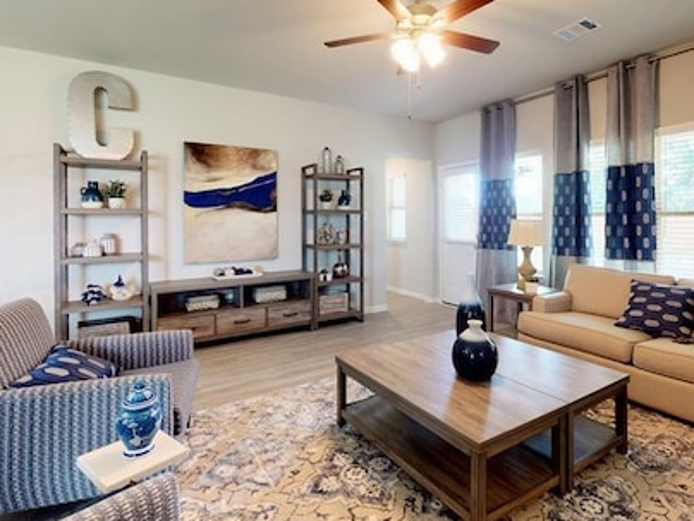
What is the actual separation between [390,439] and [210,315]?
2.74m

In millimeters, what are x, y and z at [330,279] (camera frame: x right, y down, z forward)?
(-167, 225, 5128)

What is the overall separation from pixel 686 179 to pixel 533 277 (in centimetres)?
157

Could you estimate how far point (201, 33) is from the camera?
338cm

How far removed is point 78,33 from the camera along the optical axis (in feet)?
11.3

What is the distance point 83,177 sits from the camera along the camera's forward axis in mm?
4156

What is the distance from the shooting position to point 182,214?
4558mm

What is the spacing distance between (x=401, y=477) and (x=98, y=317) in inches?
138

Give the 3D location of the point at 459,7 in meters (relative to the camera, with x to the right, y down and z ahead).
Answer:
(0.63, -1.40, 2.23)

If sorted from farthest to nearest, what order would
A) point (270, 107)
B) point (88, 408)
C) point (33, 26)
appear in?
point (270, 107)
point (33, 26)
point (88, 408)

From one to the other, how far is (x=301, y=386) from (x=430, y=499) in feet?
4.98

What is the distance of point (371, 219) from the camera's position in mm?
5614

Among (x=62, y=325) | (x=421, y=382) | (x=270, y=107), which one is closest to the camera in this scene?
(x=421, y=382)

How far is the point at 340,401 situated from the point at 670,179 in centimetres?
354

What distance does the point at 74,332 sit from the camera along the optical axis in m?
4.11

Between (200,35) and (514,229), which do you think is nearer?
(200,35)

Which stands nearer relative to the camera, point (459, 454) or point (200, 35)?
point (459, 454)

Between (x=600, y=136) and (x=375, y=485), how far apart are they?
13.0 ft

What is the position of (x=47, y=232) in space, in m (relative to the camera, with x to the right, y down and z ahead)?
(-2.66, -0.25, 4.00)

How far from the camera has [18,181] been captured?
3.88 meters

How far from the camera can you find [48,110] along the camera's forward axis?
3.96 meters

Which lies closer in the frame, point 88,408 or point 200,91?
point 88,408

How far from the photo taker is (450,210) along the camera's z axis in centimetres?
611
